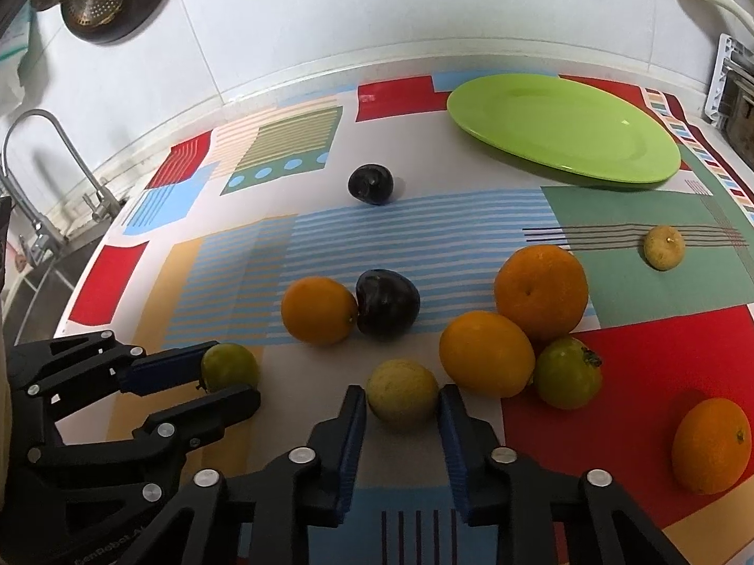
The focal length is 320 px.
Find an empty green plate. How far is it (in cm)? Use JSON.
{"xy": [563, 128], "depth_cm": 23.0}
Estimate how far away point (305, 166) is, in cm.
24.9
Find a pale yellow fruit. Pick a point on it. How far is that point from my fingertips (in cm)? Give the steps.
Where the fingertips would meet: at (404, 396), depth ≈ 12.9 cm
Pale yellow fruit: at (402, 393), depth ≈ 10.9 cm
Forward = object depth - fingertip depth = 10.9 - 12.9 = -2.0 cm
Right of the fingertips ≈ -0.1 cm
Down from the fingertips ≈ -0.7 cm
Total distance = sqrt(forward^2 + right^2 + down^2) = sqrt((-2.0)^2 + (-0.1)^2 + (-0.7)^2) = 2.1 cm
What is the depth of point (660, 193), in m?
0.179
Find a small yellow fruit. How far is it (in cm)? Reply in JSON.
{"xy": [663, 247], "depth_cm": 13.0}
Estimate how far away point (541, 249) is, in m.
0.120
